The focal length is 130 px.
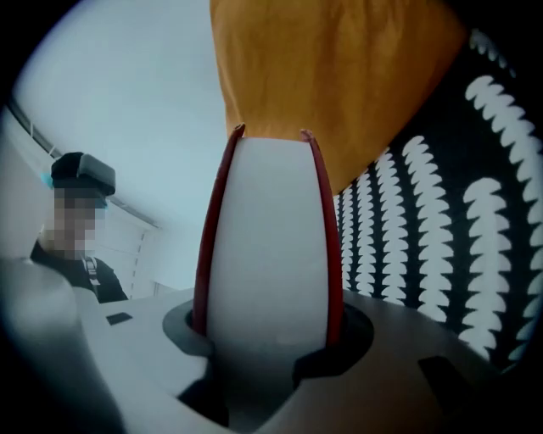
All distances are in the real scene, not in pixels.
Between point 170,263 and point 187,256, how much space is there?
0.395 meters

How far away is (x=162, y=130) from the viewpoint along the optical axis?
1.455 ft

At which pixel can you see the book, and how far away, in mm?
(270, 229), 72 mm

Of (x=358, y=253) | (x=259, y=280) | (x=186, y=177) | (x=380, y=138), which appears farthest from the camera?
(x=186, y=177)

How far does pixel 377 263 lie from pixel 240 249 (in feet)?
0.694

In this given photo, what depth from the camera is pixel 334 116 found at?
0.136 meters

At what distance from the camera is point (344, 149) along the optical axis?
0.177m

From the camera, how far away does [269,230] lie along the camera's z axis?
0.072 meters

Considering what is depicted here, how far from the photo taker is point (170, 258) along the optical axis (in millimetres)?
1662

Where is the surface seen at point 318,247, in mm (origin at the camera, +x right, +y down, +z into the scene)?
(27, 17, 69)

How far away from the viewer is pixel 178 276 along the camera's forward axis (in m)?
1.589

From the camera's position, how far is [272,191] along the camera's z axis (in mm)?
81

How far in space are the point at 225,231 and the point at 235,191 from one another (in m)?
0.027

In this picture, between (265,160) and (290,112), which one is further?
(290,112)

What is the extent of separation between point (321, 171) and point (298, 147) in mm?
30

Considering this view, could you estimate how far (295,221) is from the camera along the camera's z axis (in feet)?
0.245

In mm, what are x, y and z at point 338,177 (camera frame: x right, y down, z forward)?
(146, -85, 248)

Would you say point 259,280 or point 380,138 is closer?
point 259,280
